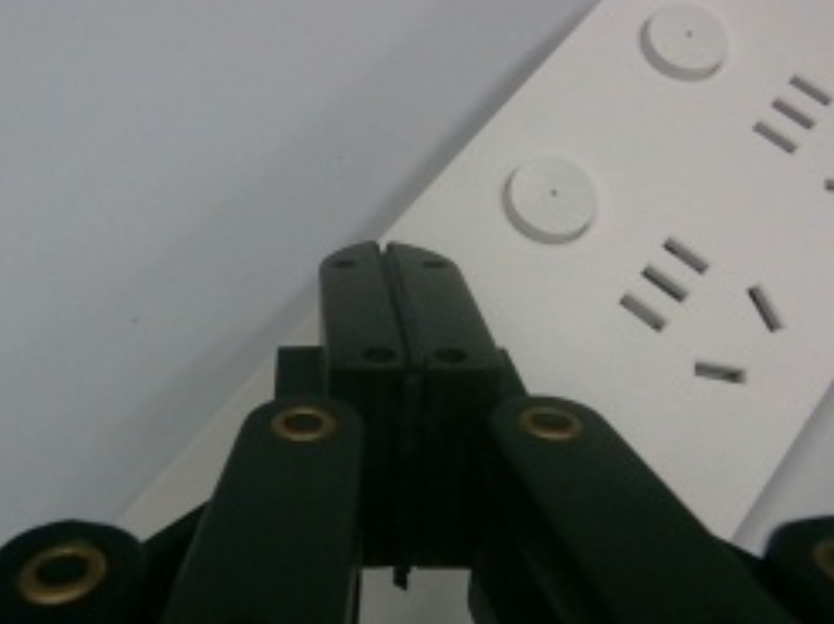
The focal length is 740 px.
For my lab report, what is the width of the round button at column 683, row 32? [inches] 0.6 inches
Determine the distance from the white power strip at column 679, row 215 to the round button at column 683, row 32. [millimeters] 35 millimeters
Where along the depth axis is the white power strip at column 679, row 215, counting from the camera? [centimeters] 12.1 centimeters
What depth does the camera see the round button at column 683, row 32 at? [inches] 5.1 inches
